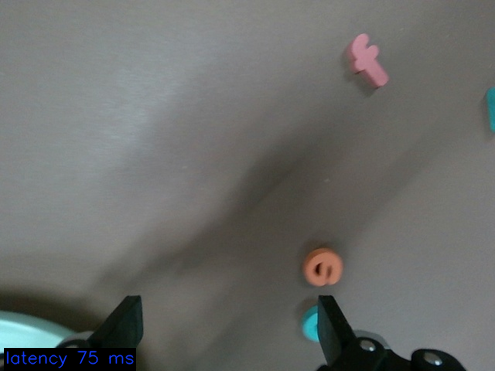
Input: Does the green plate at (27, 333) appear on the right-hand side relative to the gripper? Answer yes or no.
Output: No.
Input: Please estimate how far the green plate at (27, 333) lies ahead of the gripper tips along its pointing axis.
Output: 0.3 inches.
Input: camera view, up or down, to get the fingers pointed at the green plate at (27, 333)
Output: Down.
